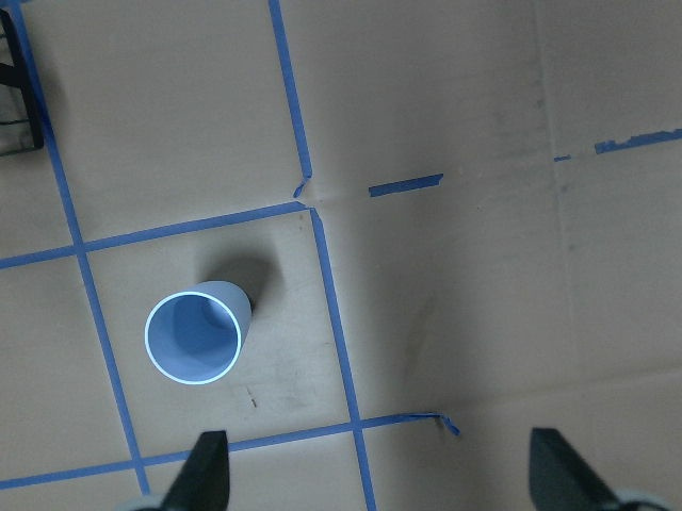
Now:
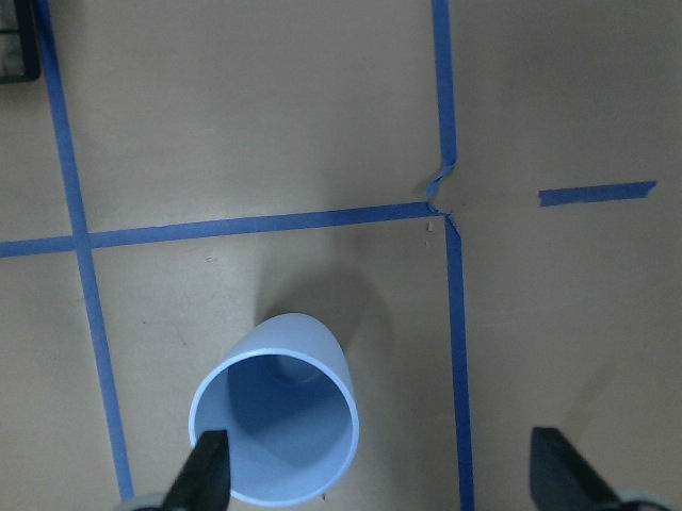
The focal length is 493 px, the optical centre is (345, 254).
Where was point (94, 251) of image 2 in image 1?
[88, 254]
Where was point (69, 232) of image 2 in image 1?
[71, 243]
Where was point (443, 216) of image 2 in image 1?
[309, 209]
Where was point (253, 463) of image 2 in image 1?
[191, 367]
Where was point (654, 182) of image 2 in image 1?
[442, 174]
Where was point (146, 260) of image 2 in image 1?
[122, 256]
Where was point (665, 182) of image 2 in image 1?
[449, 174]
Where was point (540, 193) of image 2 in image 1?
[369, 189]
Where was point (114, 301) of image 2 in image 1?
[104, 285]
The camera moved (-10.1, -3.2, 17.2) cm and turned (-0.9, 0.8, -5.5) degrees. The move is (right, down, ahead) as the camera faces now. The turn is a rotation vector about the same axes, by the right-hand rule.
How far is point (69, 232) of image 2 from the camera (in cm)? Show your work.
In image 1: (71, 243)
Lens distortion: small
Corrected for the turn = (71, 243) rotated by (0.9, -0.8, 5.5) degrees = (64, 208)
Disparity in y = 208 - 232 = -24 px
Pixels from centre = 208 - 254 = -46 px
Depth = (focal length * move down - pixels from centre * move ahead) / disparity = (493 * (-3.2) - (-46) * 17.2) / (-24) = (-1577.6 - (-791.2)) / (-24) = -786.4 / (-24) = 32.8 cm
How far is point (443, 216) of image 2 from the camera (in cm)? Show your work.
In image 1: (309, 209)
Lens distortion: small
Corrected for the turn = (309, 209) rotated by (0.9, -0.8, 5.5) degrees = (307, 198)
Disparity in x = 307 - 443 = -136 px
Pixels from centre = 307 - 345 = -38 px
Depth = (focal length * move right - pixels from centre * move ahead) / disparity = (493 * (-10.1) - (-38) * 17.2) / (-136) = (-4979.3 - (-653.6)) / (-136) = -4325.7 / (-136) = 31.8 cm
